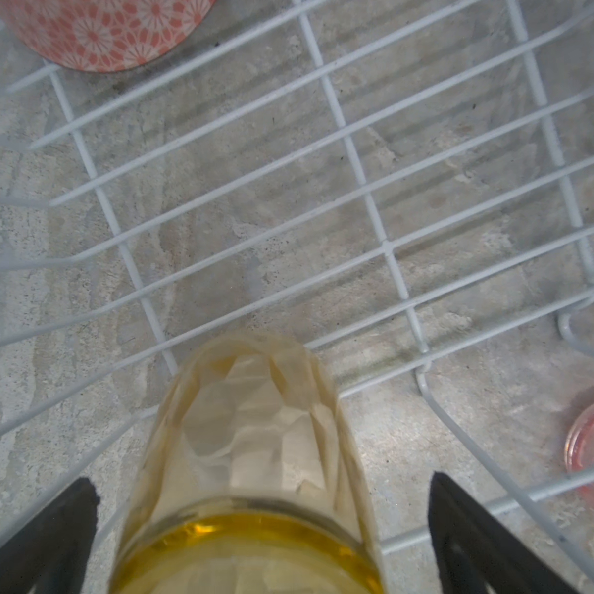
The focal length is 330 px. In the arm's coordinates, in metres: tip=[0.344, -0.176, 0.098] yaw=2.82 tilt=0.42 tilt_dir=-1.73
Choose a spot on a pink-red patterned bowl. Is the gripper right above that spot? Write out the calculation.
Pink-red patterned bowl: pixel (92, 35)
Going straight down, the gripper lands at: (263, 395)
Offset right in the picture: about -0.064 m
Offset up in the picture: about 0.146 m
Picture right, in the arm's axes = (cos(yaw), sin(yaw)) = (cos(2.82), sin(2.82)) = (-0.949, 0.316)
Picture up, in the arm's axes = (-sin(yaw), cos(yaw)) = (-0.316, -0.949)
Move = offset right * picture right + offset up * picture up = -0.064 * (-0.949, 0.316) + 0.146 * (-0.316, -0.949) = (0.015, -0.159) m
Target = tip + move = (0.344, -0.176) + (0.015, -0.159) = (0.359, -0.335) m
Length of the move = sqrt(0.015^2 + (-0.159)^2) = 0.160 m
Lined up (within 0.02 m)? 0.160 >= 0.02, so no
